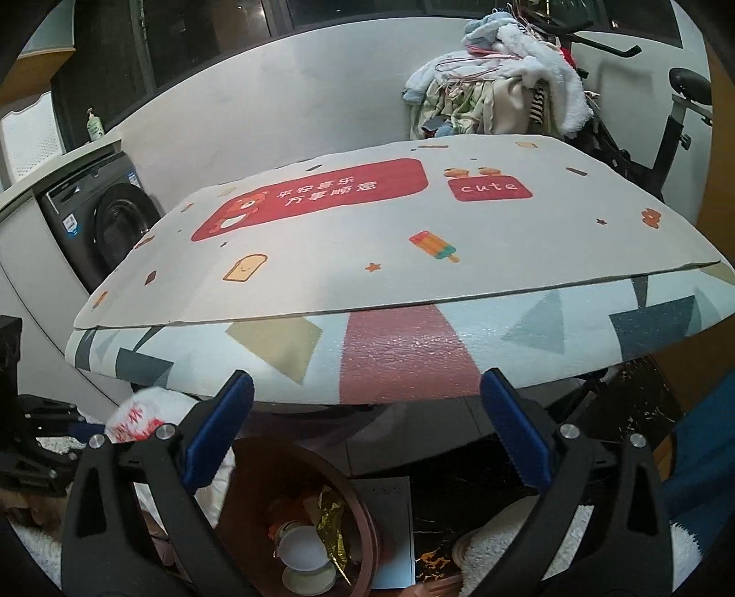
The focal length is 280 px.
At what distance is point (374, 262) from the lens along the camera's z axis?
0.761ft

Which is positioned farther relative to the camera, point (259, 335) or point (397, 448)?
point (397, 448)

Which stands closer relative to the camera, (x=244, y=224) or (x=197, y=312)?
(x=197, y=312)

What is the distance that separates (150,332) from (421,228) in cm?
30.1

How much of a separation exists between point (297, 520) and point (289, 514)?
0.027 metres

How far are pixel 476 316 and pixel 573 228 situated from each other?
15.2 centimetres

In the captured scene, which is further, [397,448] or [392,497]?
[397,448]

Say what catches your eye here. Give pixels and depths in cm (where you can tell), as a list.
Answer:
- exercise bike (680, 120)
- held wrapper (147, 413)
- table (391, 349): 17.0 cm
- washing machine (101, 221)
- cartoon-printed mat (391, 239): 25.2 cm
- white cup (303, 551)

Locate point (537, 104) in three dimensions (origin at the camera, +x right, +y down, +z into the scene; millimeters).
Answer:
(519, -580, 601)

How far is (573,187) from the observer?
27.3cm

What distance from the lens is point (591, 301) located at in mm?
152

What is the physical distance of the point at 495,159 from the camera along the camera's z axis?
0.380 m

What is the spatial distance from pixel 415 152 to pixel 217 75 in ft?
3.589

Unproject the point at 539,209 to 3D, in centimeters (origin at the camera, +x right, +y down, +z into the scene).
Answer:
(17.7, -8.7, 24.5)

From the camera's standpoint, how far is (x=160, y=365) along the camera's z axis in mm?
201

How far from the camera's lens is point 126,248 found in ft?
3.169

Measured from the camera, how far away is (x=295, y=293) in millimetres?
224

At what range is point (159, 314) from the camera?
25.2cm
